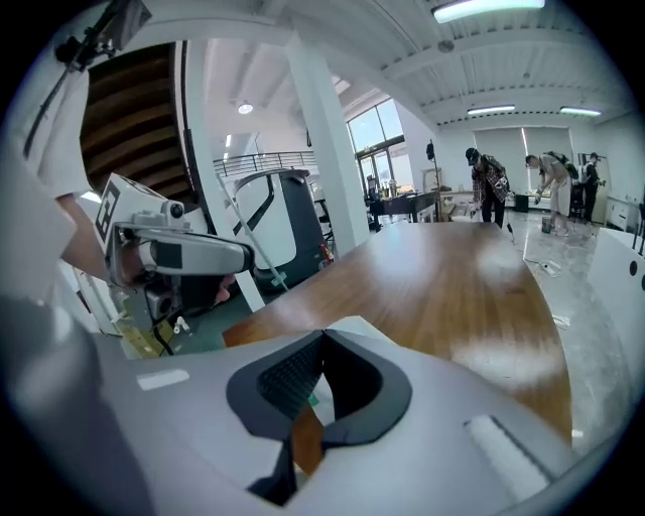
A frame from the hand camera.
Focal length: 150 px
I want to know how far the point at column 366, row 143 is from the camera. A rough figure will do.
The camera is 219 in from the point at column 366, row 143.
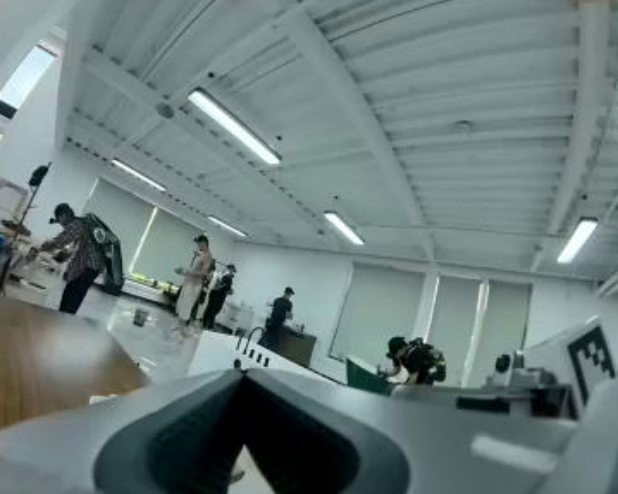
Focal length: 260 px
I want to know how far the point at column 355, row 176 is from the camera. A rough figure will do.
The camera is 129 in from the point at column 355, row 176.
